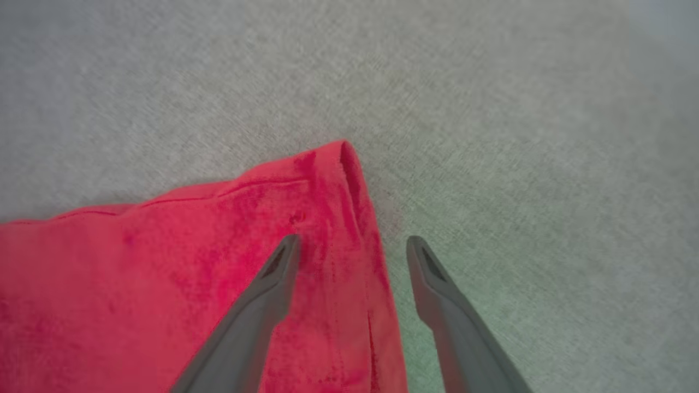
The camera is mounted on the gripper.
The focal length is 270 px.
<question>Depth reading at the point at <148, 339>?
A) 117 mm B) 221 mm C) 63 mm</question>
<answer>A) 117 mm</answer>
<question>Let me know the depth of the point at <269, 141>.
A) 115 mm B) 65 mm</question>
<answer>A) 115 mm</answer>
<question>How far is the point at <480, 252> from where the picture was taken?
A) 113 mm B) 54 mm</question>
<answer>A) 113 mm</answer>
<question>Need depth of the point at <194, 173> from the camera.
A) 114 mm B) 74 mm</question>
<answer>A) 114 mm</answer>
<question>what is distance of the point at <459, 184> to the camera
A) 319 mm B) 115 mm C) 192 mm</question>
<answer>B) 115 mm</answer>
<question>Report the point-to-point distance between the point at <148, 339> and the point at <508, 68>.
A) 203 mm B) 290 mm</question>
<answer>A) 203 mm</answer>
